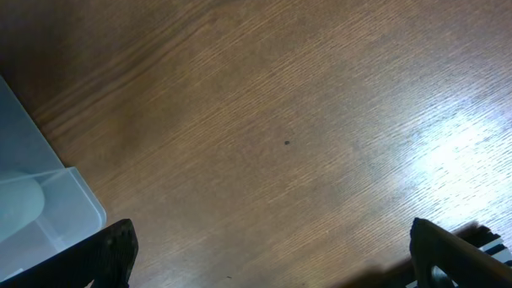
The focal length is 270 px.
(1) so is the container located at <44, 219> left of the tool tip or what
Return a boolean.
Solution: True
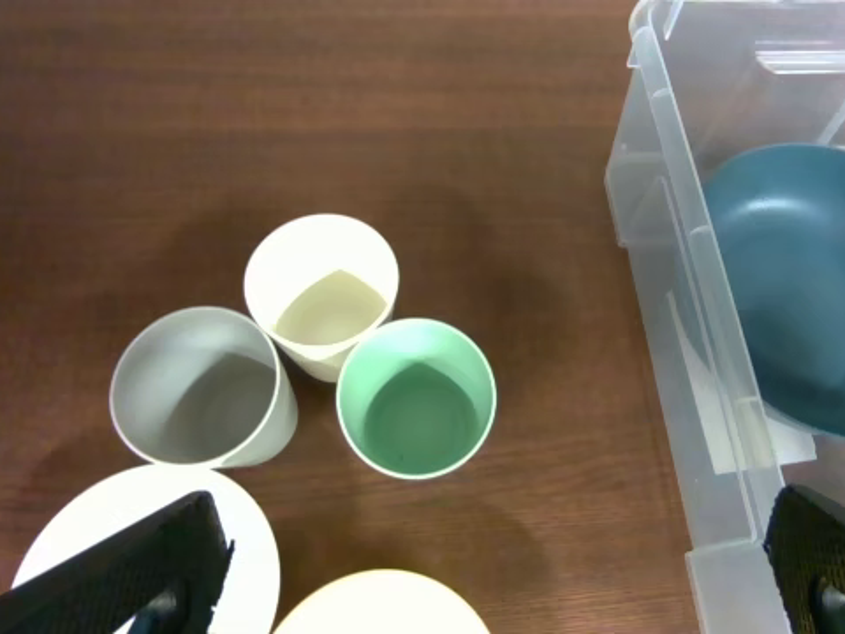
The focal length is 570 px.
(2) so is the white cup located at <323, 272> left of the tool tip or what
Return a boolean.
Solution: True
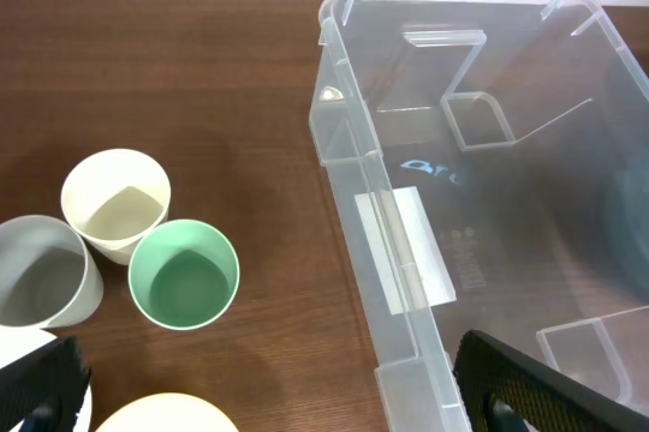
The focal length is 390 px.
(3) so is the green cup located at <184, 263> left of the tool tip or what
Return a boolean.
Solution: True
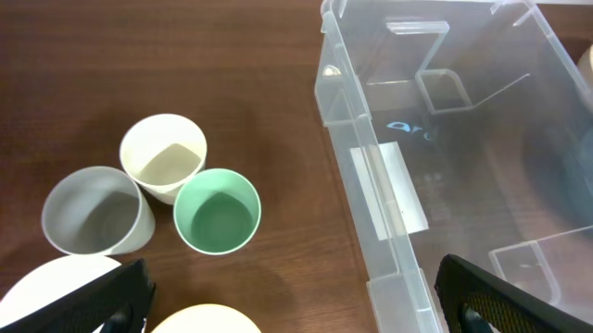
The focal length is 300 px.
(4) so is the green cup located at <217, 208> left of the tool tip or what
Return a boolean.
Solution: True
